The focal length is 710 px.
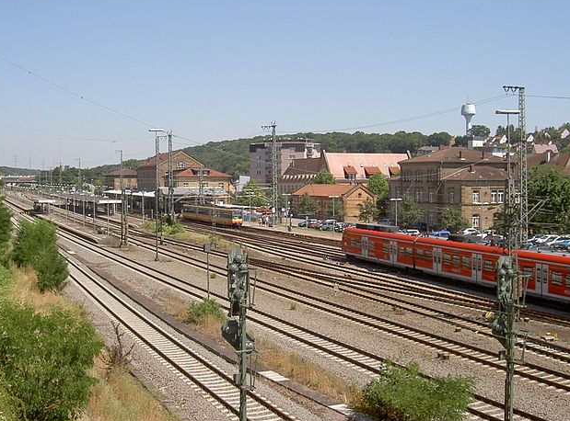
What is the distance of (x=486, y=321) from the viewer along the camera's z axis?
25.8 m

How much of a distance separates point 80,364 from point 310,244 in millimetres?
43496

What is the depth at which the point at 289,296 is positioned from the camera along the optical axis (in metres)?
33.5

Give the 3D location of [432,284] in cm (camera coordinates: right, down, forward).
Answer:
(760, 383, 3725)

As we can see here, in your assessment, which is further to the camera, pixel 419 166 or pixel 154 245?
pixel 419 166

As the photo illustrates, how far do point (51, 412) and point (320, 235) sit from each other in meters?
54.5

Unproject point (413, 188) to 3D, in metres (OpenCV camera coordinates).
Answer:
(13.55, -2.28, 75.68)

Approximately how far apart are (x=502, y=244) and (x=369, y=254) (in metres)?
12.6

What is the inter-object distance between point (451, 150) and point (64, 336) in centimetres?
6621

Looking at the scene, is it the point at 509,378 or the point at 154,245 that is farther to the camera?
the point at 154,245

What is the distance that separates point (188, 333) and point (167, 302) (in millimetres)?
7060

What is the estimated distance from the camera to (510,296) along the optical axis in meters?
13.7

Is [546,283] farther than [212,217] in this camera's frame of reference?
No

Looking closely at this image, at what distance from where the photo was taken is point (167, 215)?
74.6 m

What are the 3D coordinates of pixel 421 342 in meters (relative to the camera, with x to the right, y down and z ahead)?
(4.47, 4.34, 23.70)

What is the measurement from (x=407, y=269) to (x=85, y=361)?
2900 centimetres

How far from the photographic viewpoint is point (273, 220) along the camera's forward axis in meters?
75.5

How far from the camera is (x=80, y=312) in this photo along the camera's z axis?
20.6 meters

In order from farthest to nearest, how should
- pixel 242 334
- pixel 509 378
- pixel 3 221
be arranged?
pixel 3 221 > pixel 509 378 > pixel 242 334

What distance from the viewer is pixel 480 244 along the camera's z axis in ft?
114

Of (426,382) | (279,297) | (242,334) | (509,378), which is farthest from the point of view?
(279,297)

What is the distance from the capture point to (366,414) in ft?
53.6

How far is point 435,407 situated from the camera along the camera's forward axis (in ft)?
50.2
